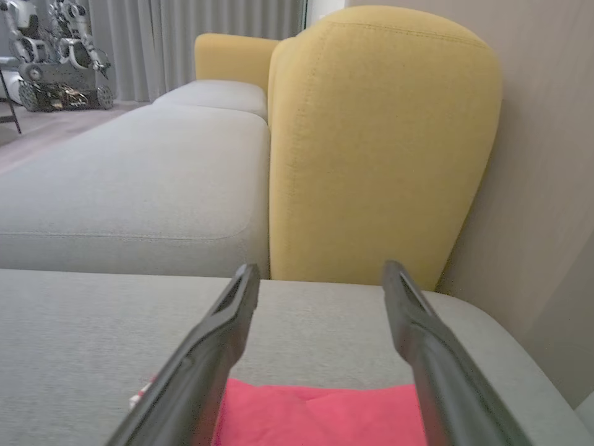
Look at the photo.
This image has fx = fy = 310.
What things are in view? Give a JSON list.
["sofa", "yellow backrest", "red fabric", "gripper fingers", "curtain", "wall", "floor", "wheeled robot"]
From the camera, how far is the wall at (588,155)? Use cm. Number only.
30.6
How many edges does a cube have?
Twelve edges
Tell me the distance from the viewpoint to pixel (543,357). Use cm. Number only.
37.5
Please give distance of the wall at (588,155) from pixel (466,400). Use cm. Number only.
39.1
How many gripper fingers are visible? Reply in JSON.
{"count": 2}
From the camera's point of view, how much farther is pixel (151,61) than pixel (241,135)? Use cm. Number only.
215.9
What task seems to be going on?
The gripper seems to be reaching for a piece of red fabric on a grey sofa.
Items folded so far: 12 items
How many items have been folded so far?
12 items
